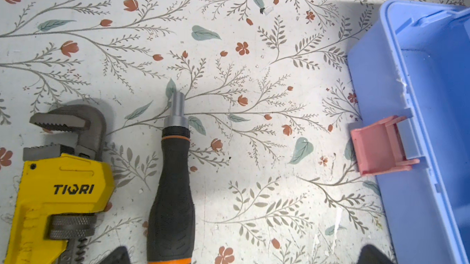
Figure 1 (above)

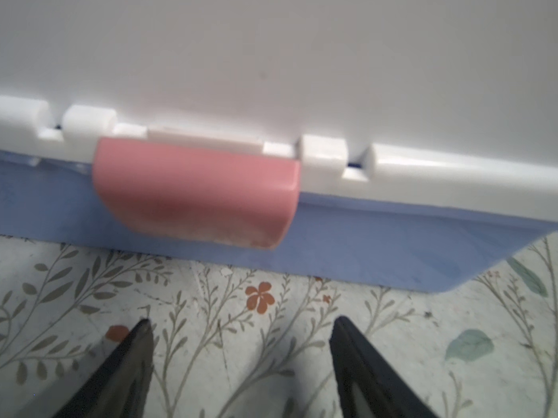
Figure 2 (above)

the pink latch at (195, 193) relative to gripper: Left 0 in, up 2 in and back 0 in
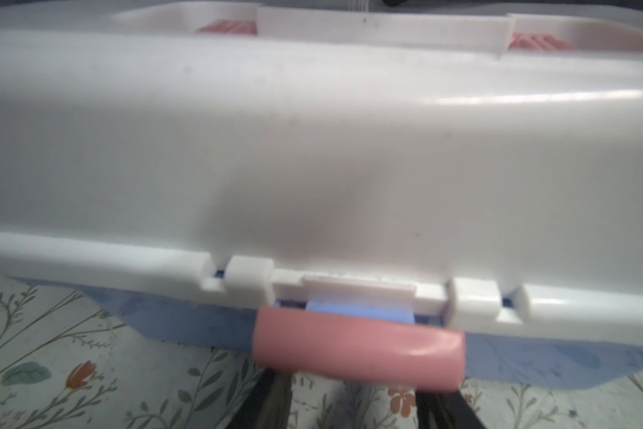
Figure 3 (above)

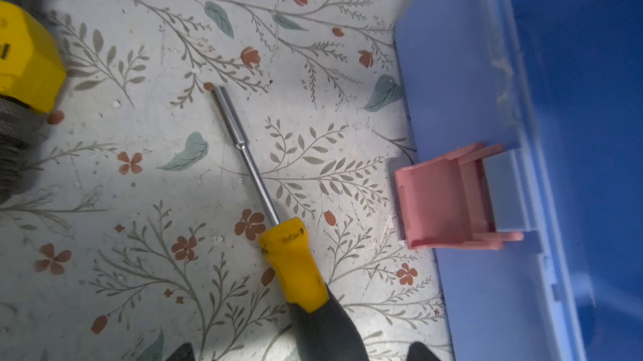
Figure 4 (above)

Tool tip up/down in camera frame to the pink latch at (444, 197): Up
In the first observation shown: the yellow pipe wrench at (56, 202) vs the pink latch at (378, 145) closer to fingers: The yellow pipe wrench
